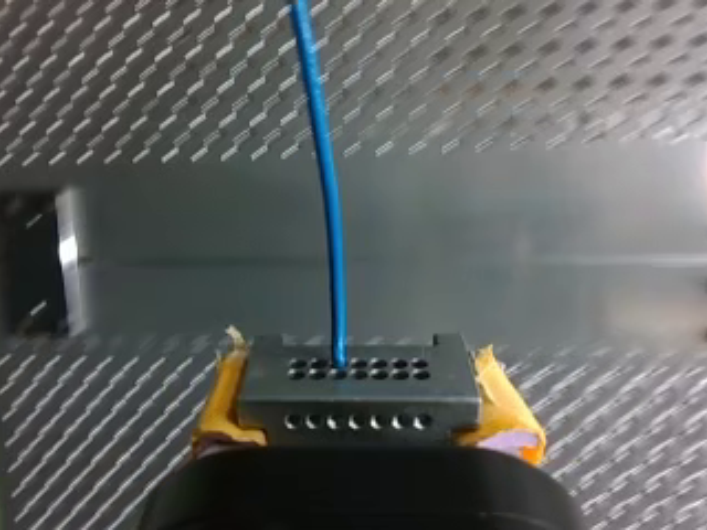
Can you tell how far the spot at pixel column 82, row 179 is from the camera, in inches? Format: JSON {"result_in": 17.6}
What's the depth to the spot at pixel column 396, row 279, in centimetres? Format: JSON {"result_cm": 42.3}
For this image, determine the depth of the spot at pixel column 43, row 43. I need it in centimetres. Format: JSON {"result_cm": 43.2}
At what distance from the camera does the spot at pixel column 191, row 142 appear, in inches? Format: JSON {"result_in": 16.9}
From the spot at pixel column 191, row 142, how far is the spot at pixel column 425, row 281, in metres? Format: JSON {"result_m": 0.174}
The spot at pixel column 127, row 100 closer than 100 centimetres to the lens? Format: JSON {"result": true}
